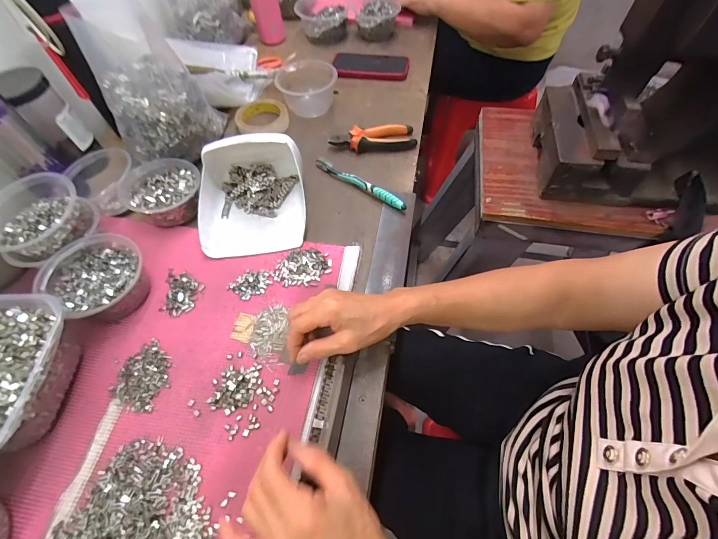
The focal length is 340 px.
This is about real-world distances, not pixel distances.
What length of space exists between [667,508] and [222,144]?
0.58 metres

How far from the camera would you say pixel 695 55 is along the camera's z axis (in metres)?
0.40

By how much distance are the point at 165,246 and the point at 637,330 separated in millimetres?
573

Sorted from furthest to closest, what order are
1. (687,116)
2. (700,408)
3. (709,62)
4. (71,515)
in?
(687,116), (709,62), (71,515), (700,408)

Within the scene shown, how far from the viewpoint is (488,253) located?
25.65 inches

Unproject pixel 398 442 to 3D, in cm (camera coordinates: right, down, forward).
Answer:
(6.6, 28.8, 56.4)

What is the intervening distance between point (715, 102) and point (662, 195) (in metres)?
0.14

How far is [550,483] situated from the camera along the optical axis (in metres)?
0.34

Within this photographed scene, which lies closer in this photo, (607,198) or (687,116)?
(687,116)

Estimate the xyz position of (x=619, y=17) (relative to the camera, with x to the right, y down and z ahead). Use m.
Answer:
(1.426, -1.379, 1.854)

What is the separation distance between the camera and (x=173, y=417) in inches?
14.73

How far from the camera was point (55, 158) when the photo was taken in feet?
1.70

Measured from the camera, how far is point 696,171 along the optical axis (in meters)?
0.51

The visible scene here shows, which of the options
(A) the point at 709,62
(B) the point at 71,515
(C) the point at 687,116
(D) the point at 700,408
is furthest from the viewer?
(C) the point at 687,116

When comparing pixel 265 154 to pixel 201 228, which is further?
pixel 265 154

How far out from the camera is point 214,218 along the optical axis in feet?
1.66

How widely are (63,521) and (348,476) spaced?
0.28m

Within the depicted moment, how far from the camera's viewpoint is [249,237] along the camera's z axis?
50.6 cm

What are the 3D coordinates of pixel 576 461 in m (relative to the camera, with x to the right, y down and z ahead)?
(0.187, 0.165, 0.291)

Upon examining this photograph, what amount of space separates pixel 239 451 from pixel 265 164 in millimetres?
421

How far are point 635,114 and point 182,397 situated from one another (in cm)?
69.8

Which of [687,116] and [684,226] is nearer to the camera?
[687,116]

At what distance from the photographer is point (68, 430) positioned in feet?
1.23
